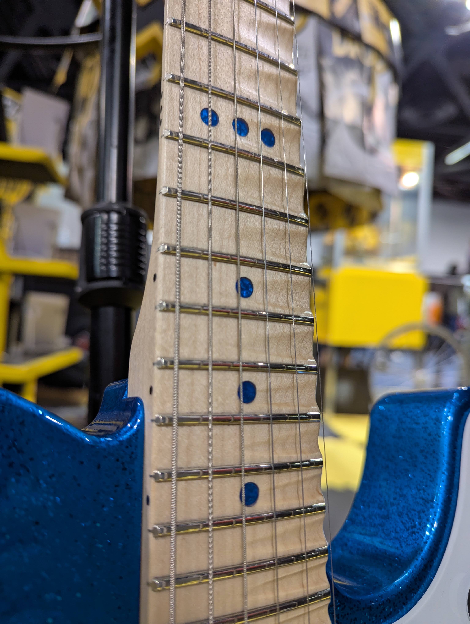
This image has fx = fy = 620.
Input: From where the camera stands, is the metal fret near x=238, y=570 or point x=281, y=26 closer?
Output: The nearer one is the metal fret near x=238, y=570.
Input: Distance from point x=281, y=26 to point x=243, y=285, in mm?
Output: About 96 mm, straight-line.
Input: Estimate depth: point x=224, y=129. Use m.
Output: 0.197 m or so.
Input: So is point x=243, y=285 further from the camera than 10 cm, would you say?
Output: yes
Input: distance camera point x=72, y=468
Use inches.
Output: Point x=72, y=468 sits about 6.6 in away.
